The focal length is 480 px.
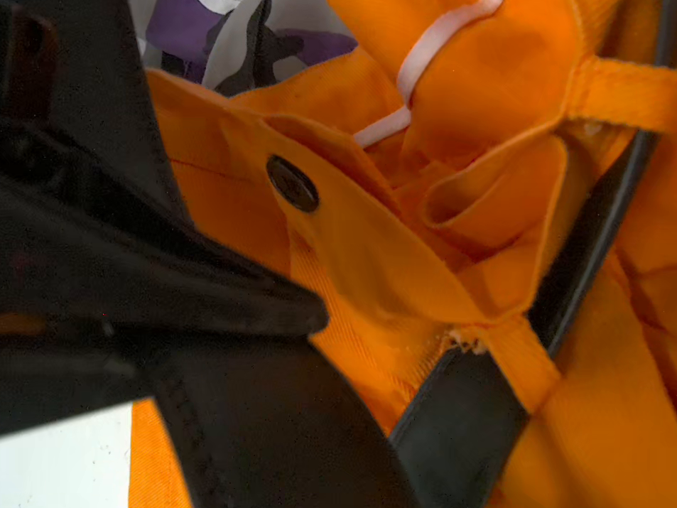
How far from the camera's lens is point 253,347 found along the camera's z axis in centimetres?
9.2

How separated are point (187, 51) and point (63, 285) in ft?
0.881

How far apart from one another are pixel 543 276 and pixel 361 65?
14.6 centimetres

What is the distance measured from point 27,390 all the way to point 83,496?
0.225 meters

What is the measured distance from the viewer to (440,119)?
18.3 cm

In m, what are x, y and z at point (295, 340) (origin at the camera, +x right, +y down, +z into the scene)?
(-0.009, 0.017, 0.097)

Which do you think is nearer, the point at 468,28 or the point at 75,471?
the point at 468,28

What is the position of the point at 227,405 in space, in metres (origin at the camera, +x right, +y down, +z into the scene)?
(-0.018, 0.024, 0.080)

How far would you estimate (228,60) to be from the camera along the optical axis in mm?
258

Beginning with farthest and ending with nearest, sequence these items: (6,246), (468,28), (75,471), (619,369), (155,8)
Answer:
(155,8) → (75,471) → (468,28) → (619,369) → (6,246)

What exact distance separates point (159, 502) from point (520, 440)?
0.193 m

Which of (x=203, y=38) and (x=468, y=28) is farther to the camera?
(x=203, y=38)

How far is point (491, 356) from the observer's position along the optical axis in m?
0.111

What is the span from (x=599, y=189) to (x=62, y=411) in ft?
0.365

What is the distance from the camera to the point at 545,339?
0.335ft

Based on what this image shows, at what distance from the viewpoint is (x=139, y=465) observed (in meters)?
0.246

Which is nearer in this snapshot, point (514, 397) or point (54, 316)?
point (54, 316)

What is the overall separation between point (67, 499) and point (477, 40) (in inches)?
11.50

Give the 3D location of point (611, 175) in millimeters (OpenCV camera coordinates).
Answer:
(58, -15, 100)

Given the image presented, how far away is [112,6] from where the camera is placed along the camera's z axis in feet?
0.405

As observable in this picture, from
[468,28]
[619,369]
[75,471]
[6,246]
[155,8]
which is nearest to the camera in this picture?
[6,246]

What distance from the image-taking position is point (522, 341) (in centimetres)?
10.2

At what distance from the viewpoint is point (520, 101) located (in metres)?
0.173
